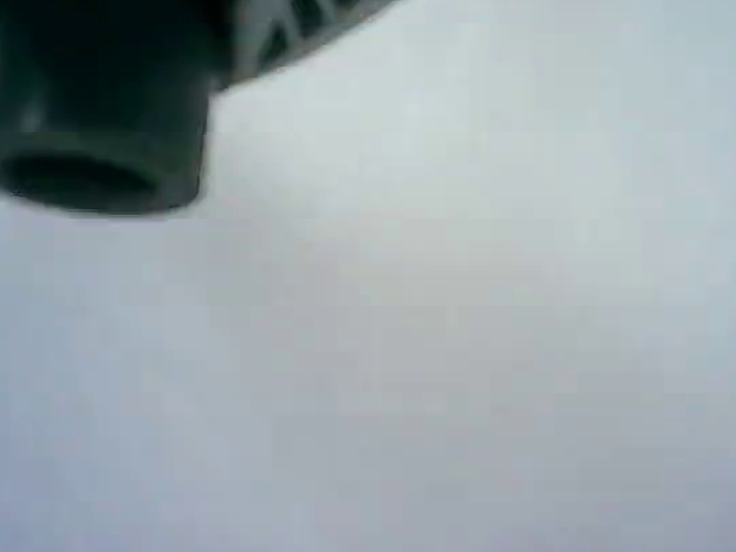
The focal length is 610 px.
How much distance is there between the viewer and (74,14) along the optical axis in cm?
5.8

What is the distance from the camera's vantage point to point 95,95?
0.058m

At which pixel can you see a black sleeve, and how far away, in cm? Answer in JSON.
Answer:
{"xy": [89, 114], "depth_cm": 5.8}

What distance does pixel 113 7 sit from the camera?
5.9cm

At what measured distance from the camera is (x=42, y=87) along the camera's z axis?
2.29 inches

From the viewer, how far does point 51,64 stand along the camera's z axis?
5.8cm

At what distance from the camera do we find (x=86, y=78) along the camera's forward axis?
5.8 centimetres

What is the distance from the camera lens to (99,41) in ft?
0.192
